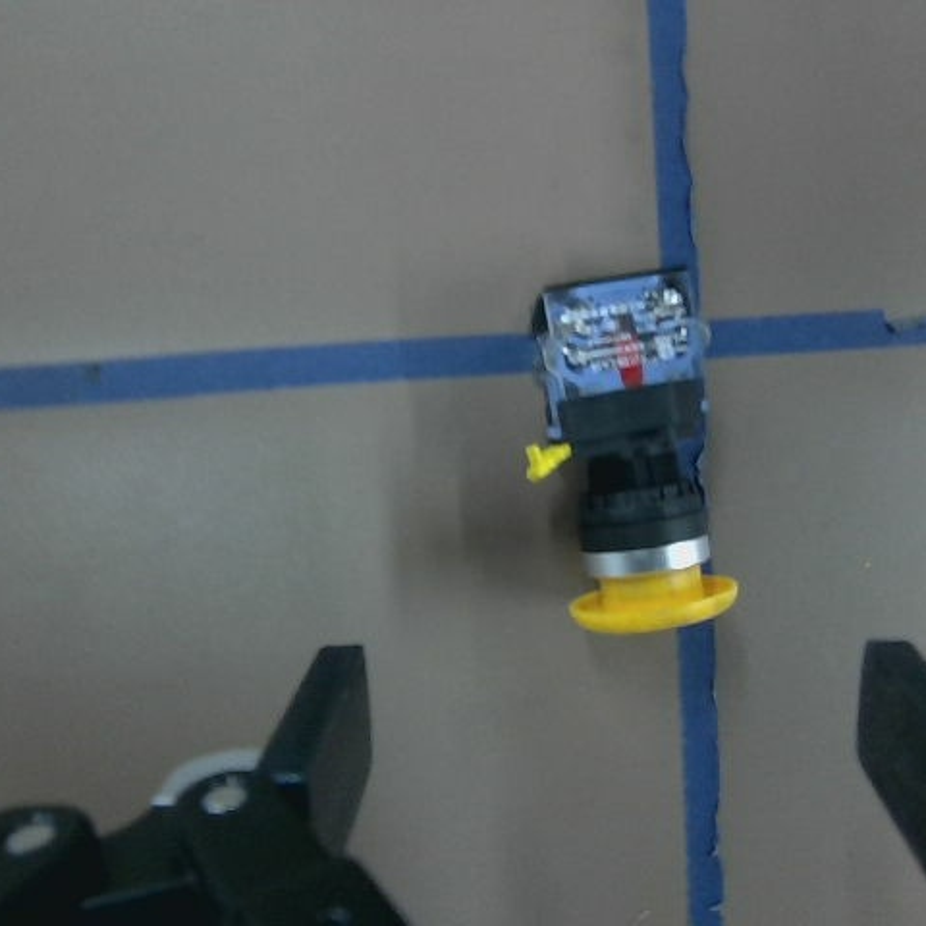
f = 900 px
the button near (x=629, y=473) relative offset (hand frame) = right: 0.6 cm, then up: 2.7 cm, then forward: 4.7 cm
